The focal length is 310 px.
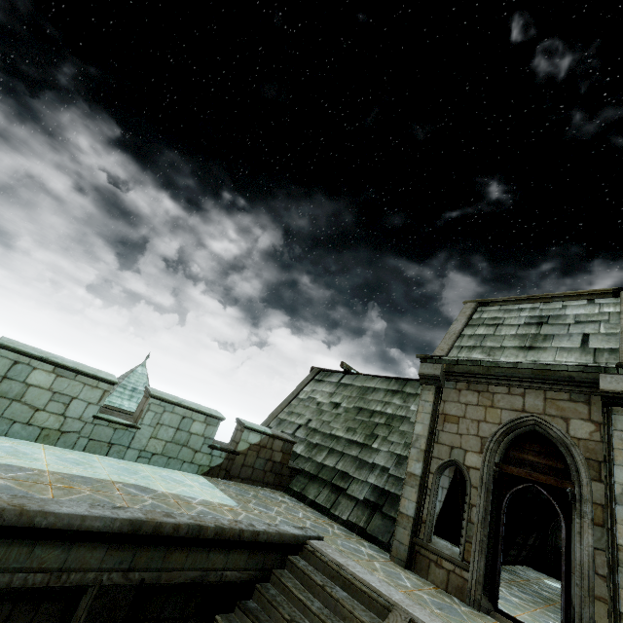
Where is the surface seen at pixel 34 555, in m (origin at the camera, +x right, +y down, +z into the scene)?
(-3.37, 2.97, 3.79)

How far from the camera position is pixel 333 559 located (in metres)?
5.92

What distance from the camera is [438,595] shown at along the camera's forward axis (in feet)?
19.7

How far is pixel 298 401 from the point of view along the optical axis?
1556 cm

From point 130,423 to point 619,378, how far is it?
1065cm

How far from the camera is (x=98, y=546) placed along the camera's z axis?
423 cm

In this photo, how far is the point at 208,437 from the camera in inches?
362

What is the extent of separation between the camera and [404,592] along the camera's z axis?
5.55 m

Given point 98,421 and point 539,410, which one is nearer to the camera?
point 539,410

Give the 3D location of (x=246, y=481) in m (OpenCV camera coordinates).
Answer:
(-2.07, 5.42, 9.94)

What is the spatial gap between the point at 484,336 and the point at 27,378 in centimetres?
1163

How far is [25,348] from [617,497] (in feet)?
38.3

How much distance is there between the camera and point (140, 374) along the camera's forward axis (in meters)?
36.2

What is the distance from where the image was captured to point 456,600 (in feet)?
20.0

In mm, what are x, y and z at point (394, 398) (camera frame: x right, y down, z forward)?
(3413, 3573, 12773)

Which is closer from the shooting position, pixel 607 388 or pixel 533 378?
pixel 607 388

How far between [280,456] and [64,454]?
632 centimetres

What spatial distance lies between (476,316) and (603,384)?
15.8ft

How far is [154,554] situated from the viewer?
4.68 m

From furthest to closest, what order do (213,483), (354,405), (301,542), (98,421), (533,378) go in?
(354,405) > (213,483) > (98,421) > (533,378) > (301,542)

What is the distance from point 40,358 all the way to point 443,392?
31.5 feet

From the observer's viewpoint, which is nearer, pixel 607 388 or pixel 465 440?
pixel 607 388

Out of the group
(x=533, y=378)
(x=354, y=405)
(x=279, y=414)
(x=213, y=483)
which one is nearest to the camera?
(x=533, y=378)
